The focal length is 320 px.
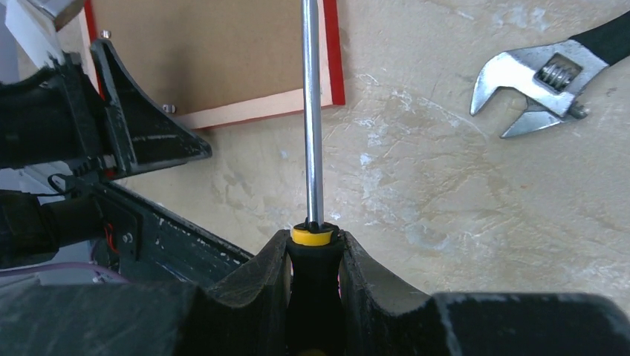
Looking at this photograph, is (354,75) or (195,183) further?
(195,183)

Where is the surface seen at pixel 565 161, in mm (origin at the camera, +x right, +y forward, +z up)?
(139, 181, 12)

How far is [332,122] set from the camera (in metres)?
0.253

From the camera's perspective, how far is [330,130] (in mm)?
255

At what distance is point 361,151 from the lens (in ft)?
0.803

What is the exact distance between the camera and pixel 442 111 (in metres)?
0.210

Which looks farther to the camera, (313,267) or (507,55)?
(507,55)

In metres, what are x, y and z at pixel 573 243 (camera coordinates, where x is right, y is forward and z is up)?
(0.147, 0.185, -0.036)

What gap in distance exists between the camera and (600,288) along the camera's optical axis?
0.596ft

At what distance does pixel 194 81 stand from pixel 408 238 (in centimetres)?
24.5

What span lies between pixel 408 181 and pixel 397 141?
30 mm

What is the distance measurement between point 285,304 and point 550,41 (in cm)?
19.5

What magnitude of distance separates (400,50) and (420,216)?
11.6 cm

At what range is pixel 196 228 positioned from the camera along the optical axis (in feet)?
1.211

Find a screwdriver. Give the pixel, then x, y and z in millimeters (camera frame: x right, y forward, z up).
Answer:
(312, 111), at (-3, 119, 26)

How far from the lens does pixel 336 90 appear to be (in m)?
0.232

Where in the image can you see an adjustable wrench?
(542,81)

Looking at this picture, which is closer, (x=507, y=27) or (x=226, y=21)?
(x=507, y=27)

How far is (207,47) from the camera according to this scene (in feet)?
0.972
